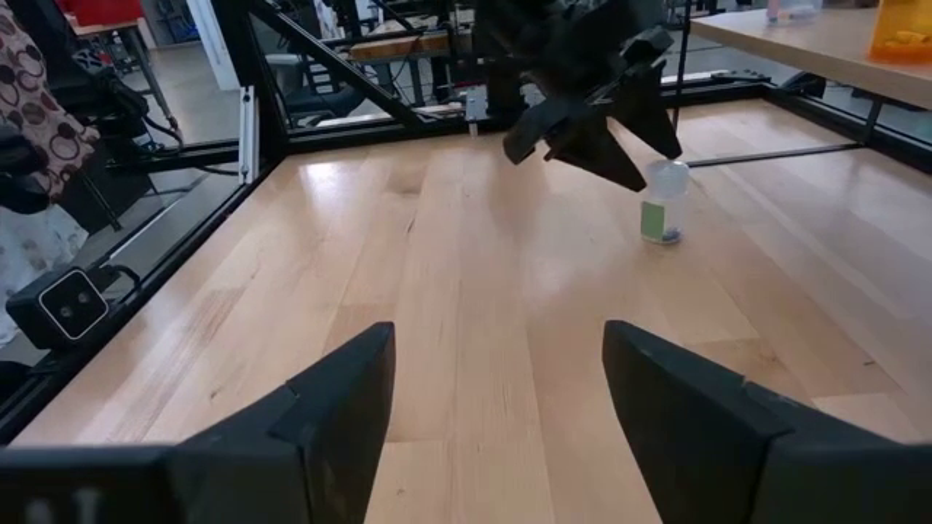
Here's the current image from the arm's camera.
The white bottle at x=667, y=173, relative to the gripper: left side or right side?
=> Right, judging by the image.
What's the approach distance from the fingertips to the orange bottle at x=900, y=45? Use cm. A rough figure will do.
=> Around 16 centimetres forward.
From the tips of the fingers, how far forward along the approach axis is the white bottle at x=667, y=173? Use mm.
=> Looks like 268 millimetres.
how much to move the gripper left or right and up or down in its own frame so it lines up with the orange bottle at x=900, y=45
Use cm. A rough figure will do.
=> You'd move 21 centimetres to the right and 7 centimetres up.
